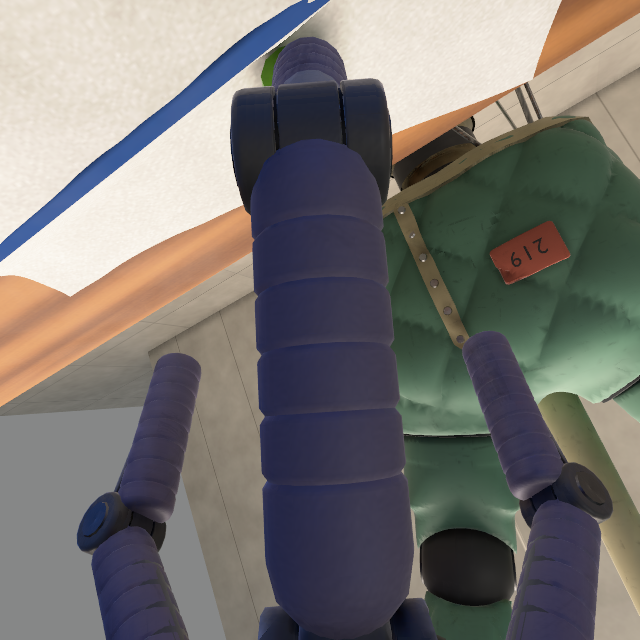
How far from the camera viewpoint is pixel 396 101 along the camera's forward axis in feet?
0.75

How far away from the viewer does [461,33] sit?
0.20 meters

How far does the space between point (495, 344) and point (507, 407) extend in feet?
0.07

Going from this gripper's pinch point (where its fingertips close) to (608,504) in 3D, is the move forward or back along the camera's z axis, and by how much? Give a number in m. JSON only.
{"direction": "back", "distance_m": 0.020}

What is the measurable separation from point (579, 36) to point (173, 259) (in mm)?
238

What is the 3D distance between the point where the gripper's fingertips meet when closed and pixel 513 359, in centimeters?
5.7

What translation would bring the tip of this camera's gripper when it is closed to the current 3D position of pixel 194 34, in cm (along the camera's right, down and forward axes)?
(-3.8, -7.6, 1.2)

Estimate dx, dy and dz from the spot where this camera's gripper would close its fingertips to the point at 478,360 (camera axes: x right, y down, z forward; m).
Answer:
(0.044, 0.019, 0.009)

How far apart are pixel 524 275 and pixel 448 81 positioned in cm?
30.8

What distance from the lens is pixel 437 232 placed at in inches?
21.23

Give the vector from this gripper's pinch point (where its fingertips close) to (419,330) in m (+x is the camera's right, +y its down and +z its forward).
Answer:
(0.107, 0.019, 0.410)

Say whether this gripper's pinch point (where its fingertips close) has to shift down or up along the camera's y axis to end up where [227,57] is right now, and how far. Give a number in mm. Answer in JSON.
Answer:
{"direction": "up", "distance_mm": 74}

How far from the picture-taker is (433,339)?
1.747ft

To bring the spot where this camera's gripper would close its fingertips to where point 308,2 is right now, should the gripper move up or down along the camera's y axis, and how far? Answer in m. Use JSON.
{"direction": "up", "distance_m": 0.086}

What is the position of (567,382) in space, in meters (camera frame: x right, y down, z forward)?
(0.262, 0.066, 0.524)

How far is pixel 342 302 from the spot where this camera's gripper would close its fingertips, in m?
0.09

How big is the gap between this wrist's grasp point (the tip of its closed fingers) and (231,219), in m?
0.16

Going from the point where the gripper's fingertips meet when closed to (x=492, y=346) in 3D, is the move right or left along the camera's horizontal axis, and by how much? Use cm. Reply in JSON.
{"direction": "right", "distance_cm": 4.8}

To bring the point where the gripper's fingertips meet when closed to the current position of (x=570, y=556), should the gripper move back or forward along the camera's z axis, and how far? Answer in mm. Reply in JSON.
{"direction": "back", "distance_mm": 35}

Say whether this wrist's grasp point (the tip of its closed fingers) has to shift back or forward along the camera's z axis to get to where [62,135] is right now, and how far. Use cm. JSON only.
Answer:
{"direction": "forward", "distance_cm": 2.9}
